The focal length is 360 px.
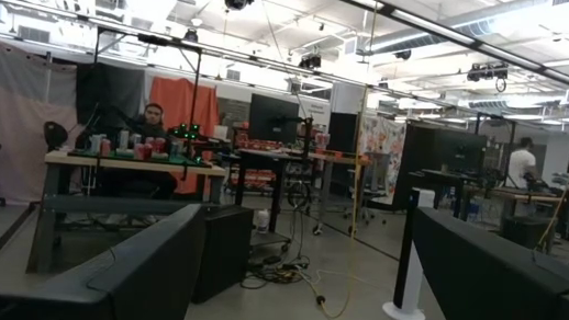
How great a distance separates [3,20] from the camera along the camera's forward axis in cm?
383.8

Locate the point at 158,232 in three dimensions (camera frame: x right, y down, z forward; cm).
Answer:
(-2.9, 1.7, 8.1)

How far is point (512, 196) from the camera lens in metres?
4.034

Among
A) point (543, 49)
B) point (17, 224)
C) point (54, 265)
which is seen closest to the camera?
point (54, 265)

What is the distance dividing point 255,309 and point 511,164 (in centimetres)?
417.9

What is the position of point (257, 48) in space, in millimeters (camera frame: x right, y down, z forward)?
(-383, -1577, 5016)

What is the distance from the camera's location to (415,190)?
7.465ft

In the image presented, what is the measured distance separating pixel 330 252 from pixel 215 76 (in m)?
2.635

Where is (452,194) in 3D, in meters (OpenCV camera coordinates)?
(1.727, 0.356, 3.691)

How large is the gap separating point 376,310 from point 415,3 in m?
3.268

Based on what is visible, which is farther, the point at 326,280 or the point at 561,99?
the point at 561,99

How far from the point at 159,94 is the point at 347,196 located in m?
2.304

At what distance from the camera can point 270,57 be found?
5071 mm

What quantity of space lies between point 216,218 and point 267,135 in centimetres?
103.9

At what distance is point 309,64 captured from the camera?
4.968 metres

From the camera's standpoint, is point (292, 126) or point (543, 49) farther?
point (543, 49)

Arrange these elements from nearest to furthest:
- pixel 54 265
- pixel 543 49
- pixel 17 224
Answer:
pixel 54 265 < pixel 17 224 < pixel 543 49

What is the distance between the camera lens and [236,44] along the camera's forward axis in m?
4.930

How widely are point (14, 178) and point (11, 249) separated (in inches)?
55.78

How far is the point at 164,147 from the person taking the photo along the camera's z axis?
2.046m

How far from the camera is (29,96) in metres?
3.600

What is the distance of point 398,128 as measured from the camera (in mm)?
4255
